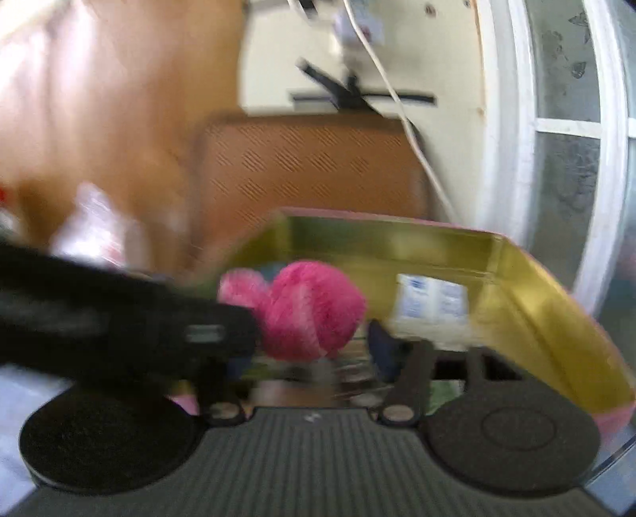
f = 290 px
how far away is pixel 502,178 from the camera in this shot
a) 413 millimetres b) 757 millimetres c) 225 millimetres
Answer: a) 413 millimetres
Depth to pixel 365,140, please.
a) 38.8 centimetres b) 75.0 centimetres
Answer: a) 38.8 centimetres
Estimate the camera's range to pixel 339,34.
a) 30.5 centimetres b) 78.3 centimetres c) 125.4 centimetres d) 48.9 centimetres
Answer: a) 30.5 centimetres
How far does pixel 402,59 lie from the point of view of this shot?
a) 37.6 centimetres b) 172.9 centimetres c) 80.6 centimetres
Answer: a) 37.6 centimetres
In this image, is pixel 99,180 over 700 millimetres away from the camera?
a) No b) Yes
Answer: a) No
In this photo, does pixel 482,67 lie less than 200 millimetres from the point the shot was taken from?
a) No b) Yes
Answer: a) No
